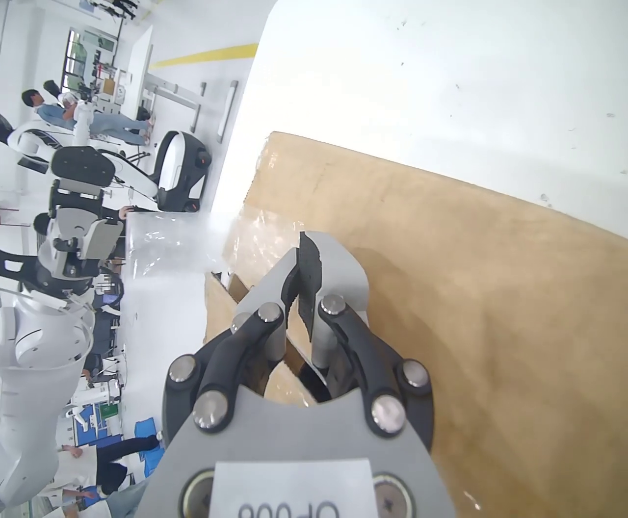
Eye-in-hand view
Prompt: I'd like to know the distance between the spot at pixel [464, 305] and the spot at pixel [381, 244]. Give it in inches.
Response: About 1.6 in apart.

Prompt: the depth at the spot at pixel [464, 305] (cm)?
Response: About 8.3 cm.

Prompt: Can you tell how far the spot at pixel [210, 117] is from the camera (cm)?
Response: 196.4 cm.

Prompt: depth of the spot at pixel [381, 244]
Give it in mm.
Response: It's roughly 107 mm from the lens.

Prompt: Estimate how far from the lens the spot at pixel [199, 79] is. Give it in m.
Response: Its depth is about 2.174 m.

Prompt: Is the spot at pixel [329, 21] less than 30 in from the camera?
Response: yes

